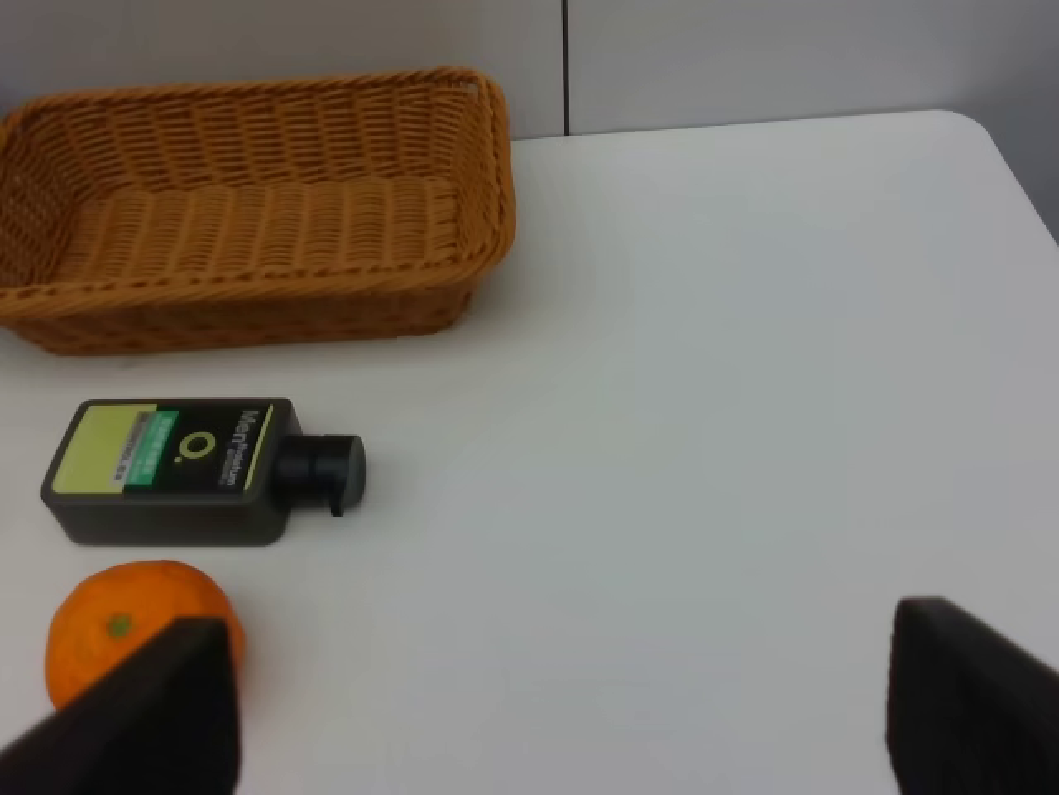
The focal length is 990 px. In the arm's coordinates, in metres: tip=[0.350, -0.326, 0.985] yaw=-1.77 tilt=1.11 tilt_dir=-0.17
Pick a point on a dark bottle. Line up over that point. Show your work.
Dark bottle: at (174, 472)
Going straight down, the gripper lands: below the picture
Gap right in the picture ≈ -0.170 m
Gap up in the picture ≈ 0.203 m
Picture right, in the arm's axes = (cos(yaw), sin(yaw)) = (cos(-1.77), sin(-1.77)) = (-0.198, -0.980)
Picture up, in the arm's axes = (-sin(yaw), cos(yaw)) = (0.980, -0.198)
Move = gap right × picture right + gap up × picture up = -0.170 × (-0.198, -0.980) + 0.203 × (0.980, -0.198) = (0.233, 0.126) m
Goal = tip + move = (0.350, -0.326) + (0.233, 0.126) = (0.583, -0.200) m
Length of the move = √(0.233² + 0.126²) = 0.265 m
Lined up to begin with (within 0.02 m)? 0.265 ≥ 0.02, so no
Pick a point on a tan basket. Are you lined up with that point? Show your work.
Tan basket: at (250, 305)
Going straight down, the gripper lands: below the picture
Gap right in the picture ≈ -0.157 m
Gap up in the picture ≈ 0.309 m
Picture right, in the arm's axes = (cos(yaw), sin(yaw)) = (cos(-1.77), sin(-1.77)) = (-0.198, -0.980)
Picture up, in the arm's axes = (-sin(yaw), cos(yaw)) = (0.980, -0.198)
Move = gap right × picture right + gap up × picture up = -0.157 × (-0.198, -0.980) + 0.309 × (0.980, -0.198) = (0.334, 0.093) m
Goal = tip + move = (0.350, -0.326) + (0.334, 0.093) = (0.684, -0.233) m
Length of the move = √(0.334² + 0.093²) = 0.347 m
Lined up (within 0.02 m)? 0.347 ≥ 0.02, so no
